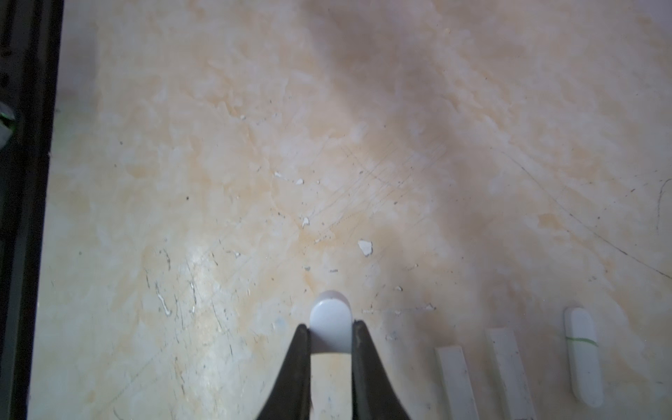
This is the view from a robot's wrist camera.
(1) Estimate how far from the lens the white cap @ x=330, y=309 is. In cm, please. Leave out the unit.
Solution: 9.0
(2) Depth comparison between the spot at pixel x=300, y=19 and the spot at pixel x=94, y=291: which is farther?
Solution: spot at pixel x=300, y=19
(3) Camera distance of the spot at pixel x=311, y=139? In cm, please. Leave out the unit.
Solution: 23.2
